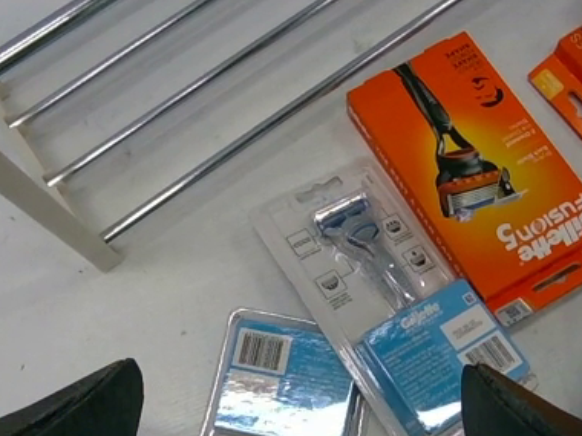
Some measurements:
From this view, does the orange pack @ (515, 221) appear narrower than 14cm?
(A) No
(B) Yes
B
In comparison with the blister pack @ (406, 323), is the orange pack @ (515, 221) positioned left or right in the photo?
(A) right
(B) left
A
